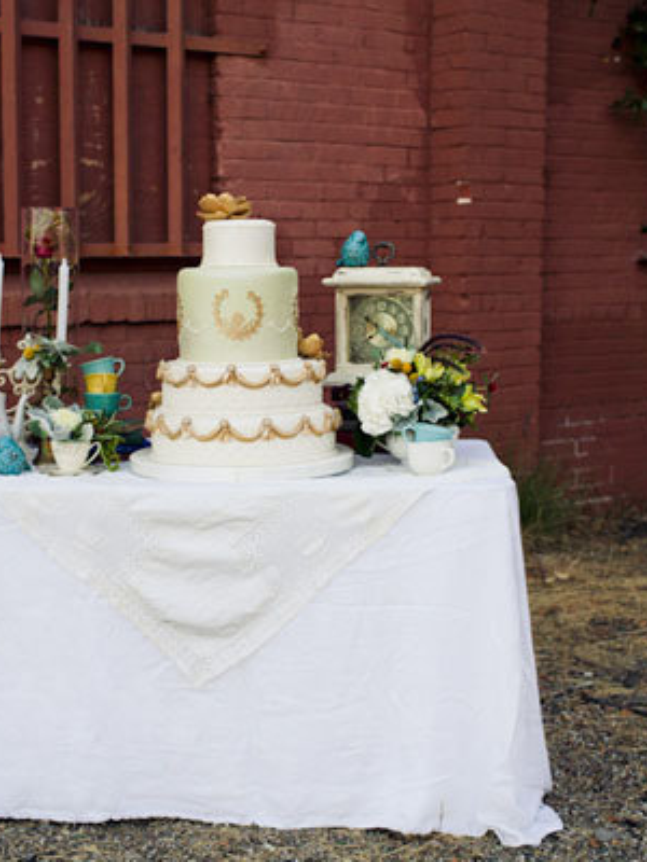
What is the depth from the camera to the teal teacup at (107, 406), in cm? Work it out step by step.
Edges: (83, 404), (131, 404)
Actual size across the view ≈ 13.8 cm
Size in pixels = 131 - 83 = 48 px
Focal length ≈ 1240 px
Depth = focal length × actual size / size in pixels = 1240 × 13.8 / 48 = 356.5 cm
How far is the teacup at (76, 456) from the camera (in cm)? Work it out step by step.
Edges: (50, 449), (97, 449)
Actual size across the view ≈ 12.8 cm
Size in pixels = 97 - 50 = 47 px
Depth = focal length × actual size / size in pixels = 1240 × 12.8 / 47 = 337.7 cm
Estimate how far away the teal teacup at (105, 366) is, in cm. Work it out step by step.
Edges: (81, 366), (124, 365)
Actual size across the view ≈ 12.6 cm
Size in pixels = √((124 - 81)² + (366 - 365)²) = 43 px
Depth = focal length × actual size / size in pixels = 1240 × 12.6 / 43 = 363.3 cm
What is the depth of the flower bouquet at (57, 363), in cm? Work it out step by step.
Edges: (17, 357), (102, 356)
Actual size across the view ≈ 24.0 cm
Size in pixels = √((102 - 17)² + (357 - 356)²) = 85 px
Depth = focal length × actual size / size in pixels = 1240 × 24.0 / 85 = 350.1 cm
